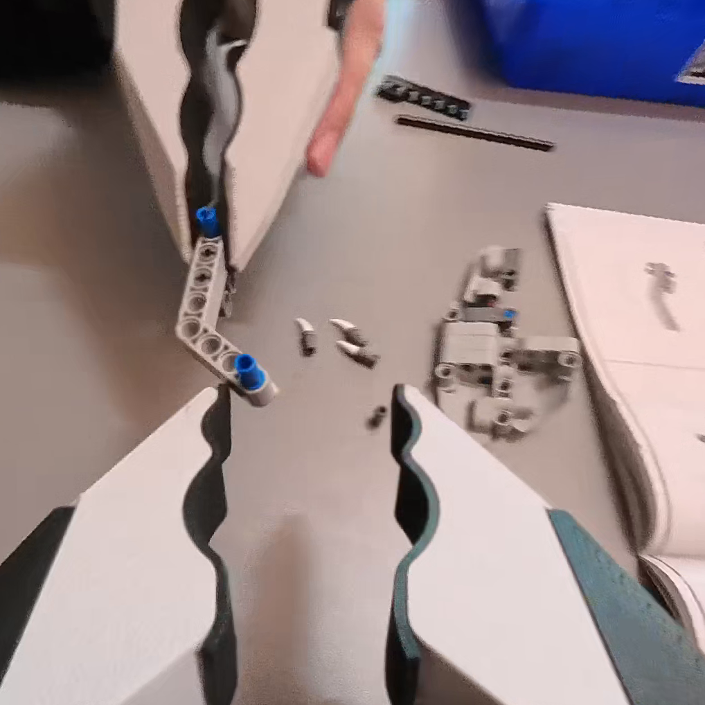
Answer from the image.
the black axle located at 474,132 camera depth: 36 centimetres
point 692,457 z distance from camera: 23 centimetres
the grey sub-assembly located at 489,365 distance from lens: 24 centimetres
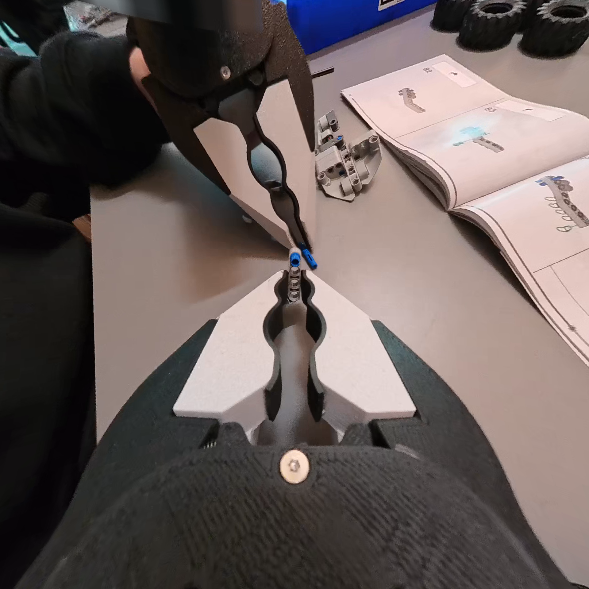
point 378,404 camera depth: 7 centimetres
point 495,347 z distance from camera: 15 centimetres
the grey beam located at 294,283 distance from lens: 14 centimetres
